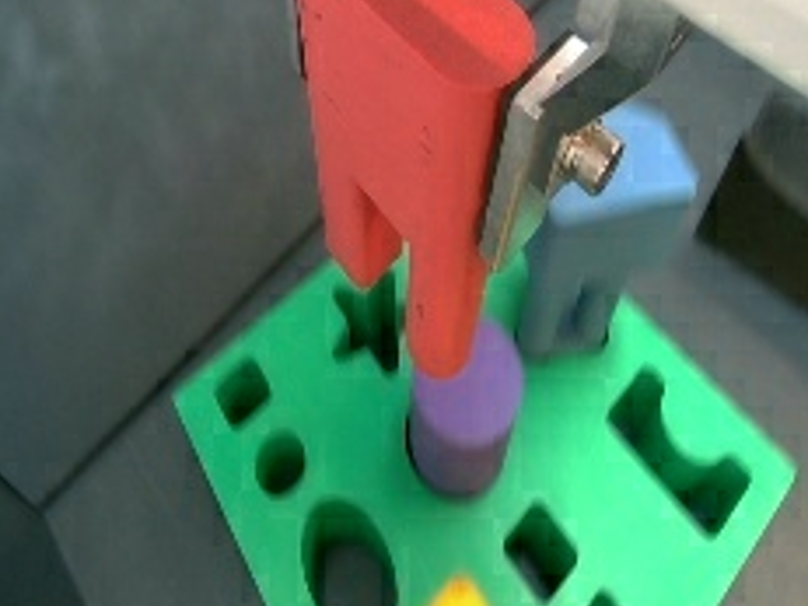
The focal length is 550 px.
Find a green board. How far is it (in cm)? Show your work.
Location: (631, 495)
Endpoints: (208, 474), (792, 474)
Size in pixels = 792 - 208 = 584 px
Physical size ≈ 29.1 cm
Depth = focal length · physical size / size in pixels = 550 · 29.1 / 584 = 27.4 cm
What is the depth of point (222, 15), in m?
0.38
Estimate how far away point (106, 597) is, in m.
0.30
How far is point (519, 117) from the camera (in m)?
0.10
